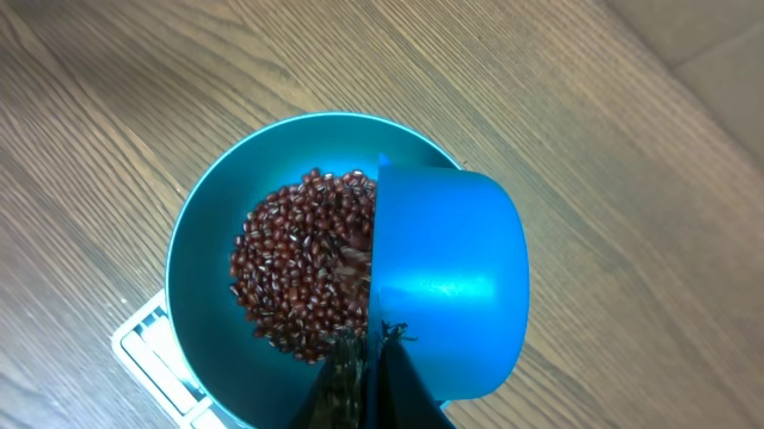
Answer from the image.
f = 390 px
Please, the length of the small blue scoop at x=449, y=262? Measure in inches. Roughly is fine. 3 in
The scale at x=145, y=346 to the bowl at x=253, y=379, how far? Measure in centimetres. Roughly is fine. 10 cm
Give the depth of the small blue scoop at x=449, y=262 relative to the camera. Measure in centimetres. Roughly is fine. 11 cm
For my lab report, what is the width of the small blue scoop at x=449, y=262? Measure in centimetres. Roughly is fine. 5 cm
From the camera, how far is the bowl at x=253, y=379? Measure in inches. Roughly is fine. 8 in
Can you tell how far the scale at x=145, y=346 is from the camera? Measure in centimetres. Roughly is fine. 26 cm
